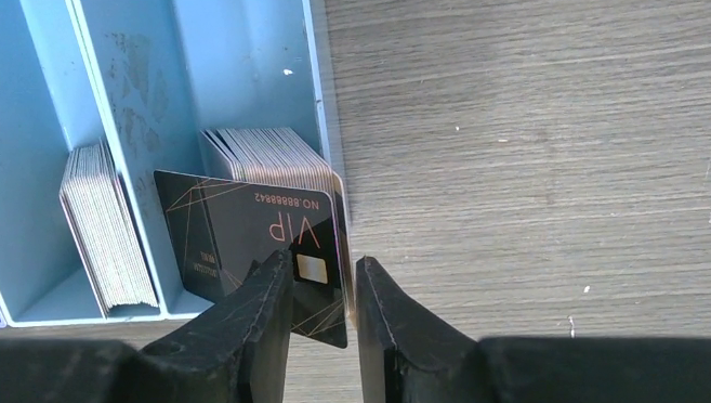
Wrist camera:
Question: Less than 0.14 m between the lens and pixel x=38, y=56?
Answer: no

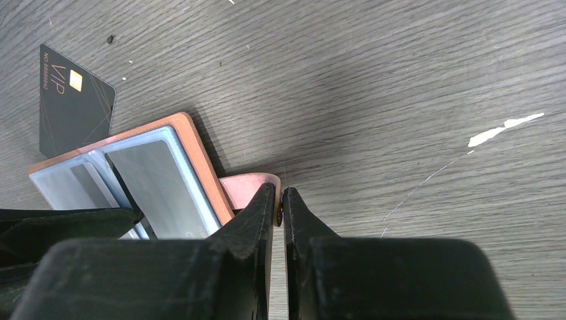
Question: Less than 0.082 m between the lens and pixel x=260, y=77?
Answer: no

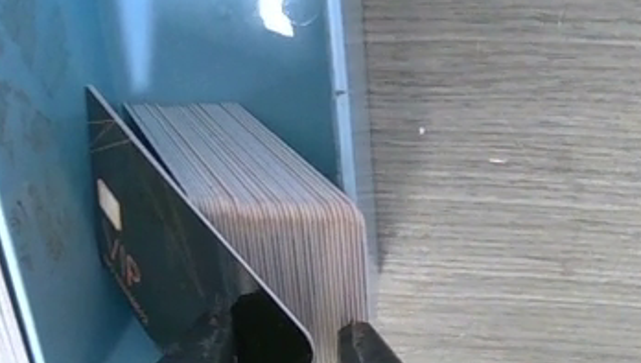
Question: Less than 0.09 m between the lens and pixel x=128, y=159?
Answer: no

